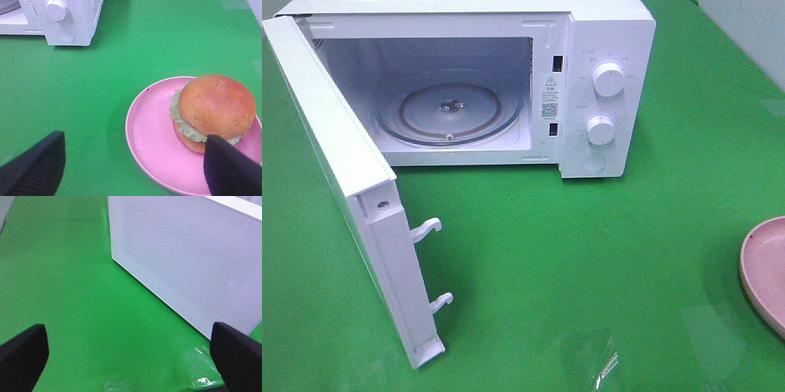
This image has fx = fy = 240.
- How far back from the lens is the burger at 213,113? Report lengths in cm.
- It's 30.0 cm away.
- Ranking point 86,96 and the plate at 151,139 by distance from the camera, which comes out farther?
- Point 86,96 is the farther one.
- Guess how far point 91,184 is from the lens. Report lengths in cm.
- Roughly 34.1 cm.
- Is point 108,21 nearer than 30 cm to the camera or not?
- nope
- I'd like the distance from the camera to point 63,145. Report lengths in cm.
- Its depth is about 10.9 cm.
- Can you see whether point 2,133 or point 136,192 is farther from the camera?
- Point 2,133 is the farther one.
